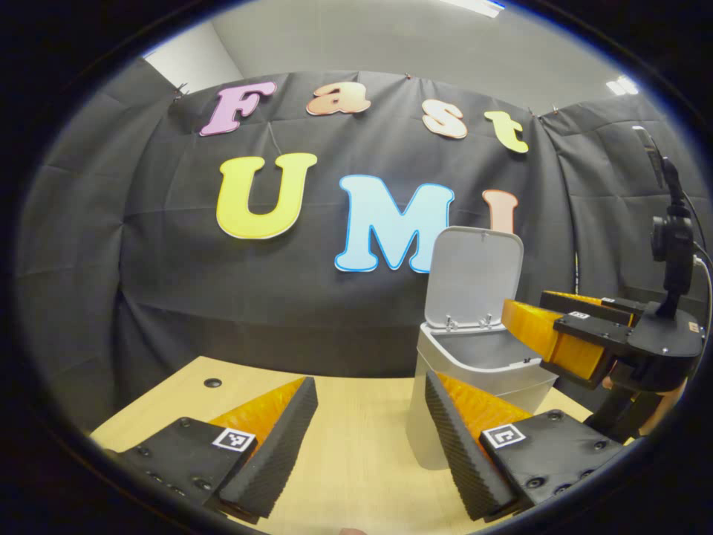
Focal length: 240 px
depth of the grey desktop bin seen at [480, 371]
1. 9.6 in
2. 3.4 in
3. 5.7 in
1. 9.6 in
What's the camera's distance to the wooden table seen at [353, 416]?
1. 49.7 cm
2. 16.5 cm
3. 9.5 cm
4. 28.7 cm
1. 49.7 cm
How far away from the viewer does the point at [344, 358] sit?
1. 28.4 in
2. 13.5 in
1. 28.4 in
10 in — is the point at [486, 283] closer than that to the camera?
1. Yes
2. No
2. No
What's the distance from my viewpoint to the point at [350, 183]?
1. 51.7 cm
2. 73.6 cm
2. 73.6 cm
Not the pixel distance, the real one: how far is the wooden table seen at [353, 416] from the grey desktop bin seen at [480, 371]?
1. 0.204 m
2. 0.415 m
2. 0.415 m
